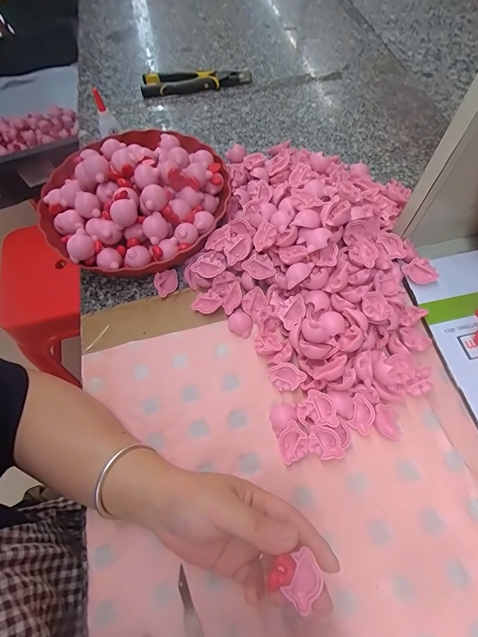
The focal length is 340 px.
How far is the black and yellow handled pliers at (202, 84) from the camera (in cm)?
62.3
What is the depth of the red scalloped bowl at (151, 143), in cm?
44.3
